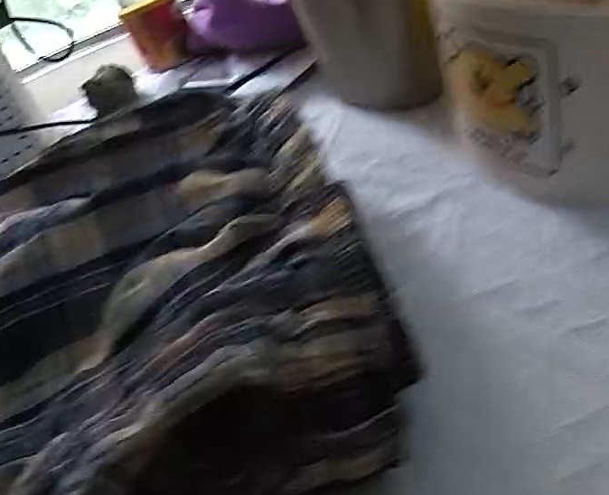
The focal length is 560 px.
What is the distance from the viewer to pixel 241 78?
0.36 m

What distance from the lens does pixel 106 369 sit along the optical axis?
14.0cm

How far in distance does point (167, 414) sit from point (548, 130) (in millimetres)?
176

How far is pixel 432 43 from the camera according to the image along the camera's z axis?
279 millimetres

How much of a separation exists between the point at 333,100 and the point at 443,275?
156mm

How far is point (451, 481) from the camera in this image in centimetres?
13.7

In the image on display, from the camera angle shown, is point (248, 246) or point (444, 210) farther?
point (444, 210)

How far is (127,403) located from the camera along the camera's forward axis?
0.12 metres

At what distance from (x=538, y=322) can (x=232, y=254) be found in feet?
0.34

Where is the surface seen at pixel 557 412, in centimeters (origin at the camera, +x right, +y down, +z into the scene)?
(7.7, 4.1, 14.8)

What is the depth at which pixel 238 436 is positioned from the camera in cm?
11.9

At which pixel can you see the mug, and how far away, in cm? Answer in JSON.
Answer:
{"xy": [547, 79], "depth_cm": 18.8}

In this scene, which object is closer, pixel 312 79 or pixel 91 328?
pixel 91 328

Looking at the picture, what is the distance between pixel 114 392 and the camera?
0.423ft

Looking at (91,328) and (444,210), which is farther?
(444,210)

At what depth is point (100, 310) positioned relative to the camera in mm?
162

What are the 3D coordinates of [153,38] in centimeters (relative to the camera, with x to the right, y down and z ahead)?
(-11.1, -18.1, 43.9)

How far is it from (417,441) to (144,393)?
0.08 m
